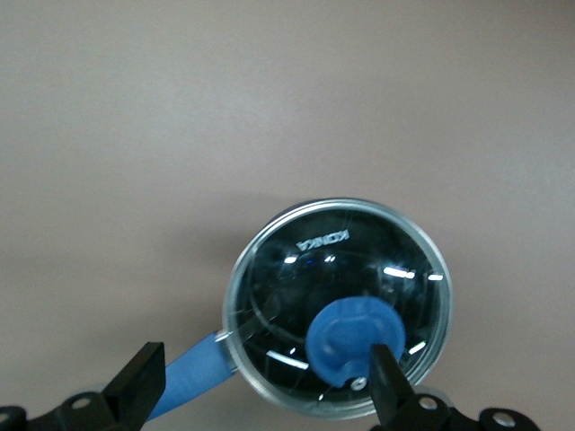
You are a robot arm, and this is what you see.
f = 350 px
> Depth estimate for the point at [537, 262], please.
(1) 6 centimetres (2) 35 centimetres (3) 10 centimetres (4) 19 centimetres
2
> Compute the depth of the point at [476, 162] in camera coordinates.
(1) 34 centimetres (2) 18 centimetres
1
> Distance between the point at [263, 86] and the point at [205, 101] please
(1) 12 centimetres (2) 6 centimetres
2
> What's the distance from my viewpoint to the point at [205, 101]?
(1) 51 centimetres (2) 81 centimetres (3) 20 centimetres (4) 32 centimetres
4
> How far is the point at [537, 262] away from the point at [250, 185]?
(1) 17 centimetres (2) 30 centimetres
2
